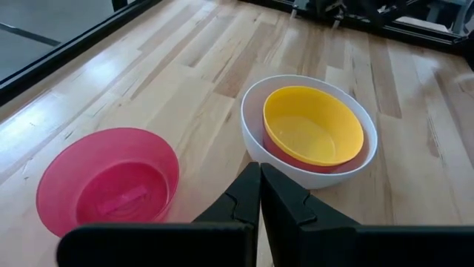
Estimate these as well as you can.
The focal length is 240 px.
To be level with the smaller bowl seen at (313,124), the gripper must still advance 23.4 centimetres.
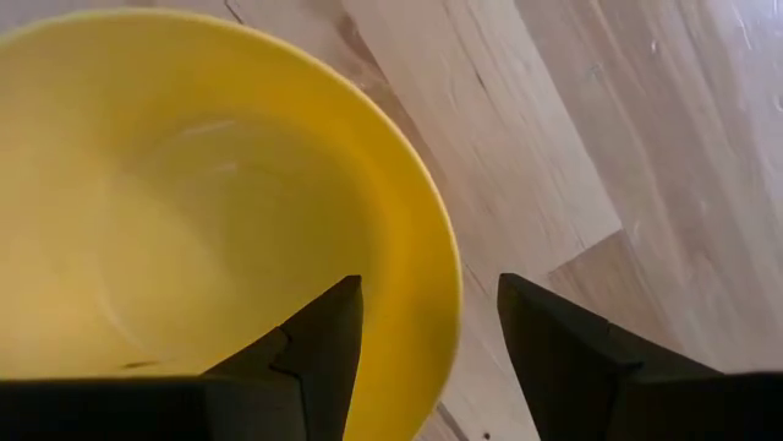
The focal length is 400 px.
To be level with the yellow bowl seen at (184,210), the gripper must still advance 2.3 centimetres.
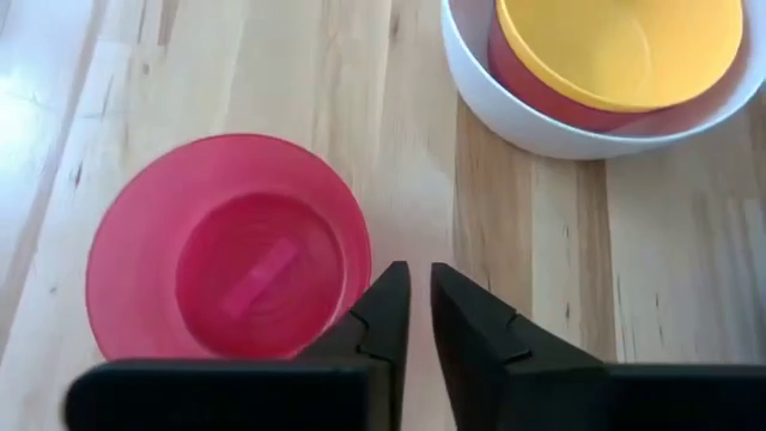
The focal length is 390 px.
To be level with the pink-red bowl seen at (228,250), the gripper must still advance 9.8 centimetres.
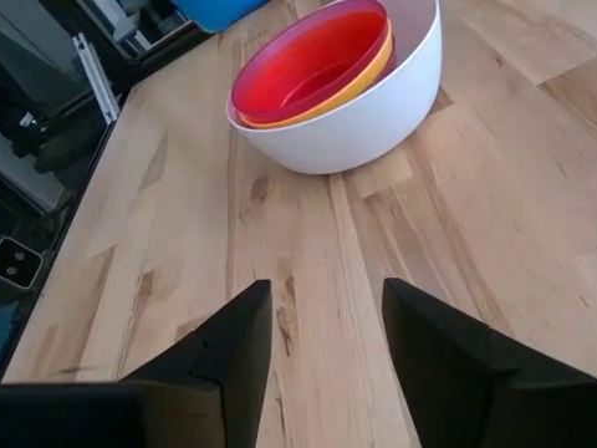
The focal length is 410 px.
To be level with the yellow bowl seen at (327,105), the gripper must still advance 15.3 centimetres.
